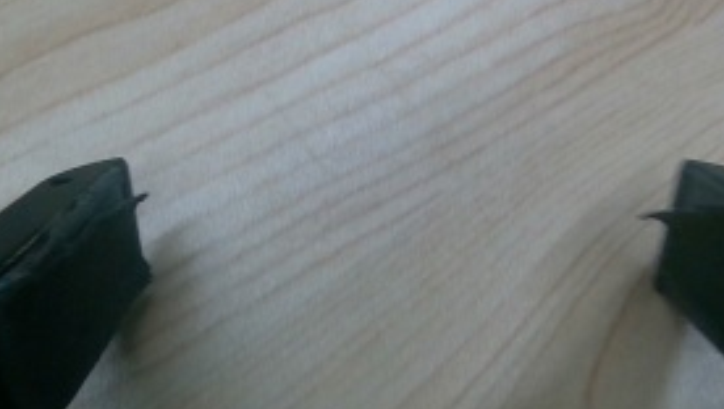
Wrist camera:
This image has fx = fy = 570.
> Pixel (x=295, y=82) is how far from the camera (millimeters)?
The camera is 113 millimeters from pixel (x=295, y=82).
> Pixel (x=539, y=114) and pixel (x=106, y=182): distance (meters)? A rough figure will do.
The distance is about 0.08 meters.
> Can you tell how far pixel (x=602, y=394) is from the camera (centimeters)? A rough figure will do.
About 9 centimeters.
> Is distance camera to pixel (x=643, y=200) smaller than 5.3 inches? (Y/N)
Y.
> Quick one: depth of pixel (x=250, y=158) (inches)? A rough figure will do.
That's 4 inches.
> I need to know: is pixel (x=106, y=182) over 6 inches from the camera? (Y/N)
N.
